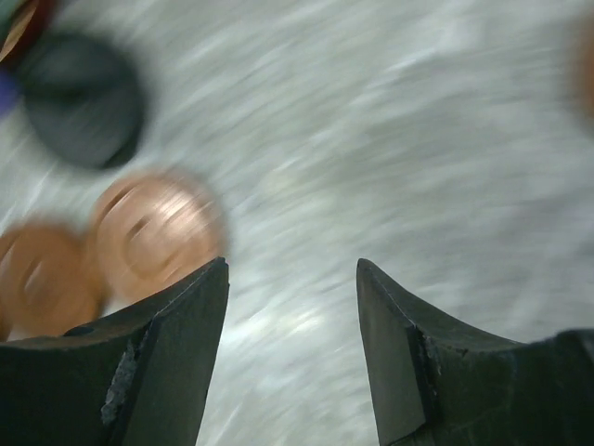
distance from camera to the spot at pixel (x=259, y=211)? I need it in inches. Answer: about 10 in
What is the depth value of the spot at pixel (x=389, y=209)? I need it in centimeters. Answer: about 24 cm
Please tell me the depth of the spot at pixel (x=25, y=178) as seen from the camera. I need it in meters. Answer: about 0.30 m
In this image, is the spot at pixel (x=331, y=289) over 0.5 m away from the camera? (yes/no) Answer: no
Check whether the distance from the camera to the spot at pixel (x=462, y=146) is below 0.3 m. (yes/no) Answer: yes
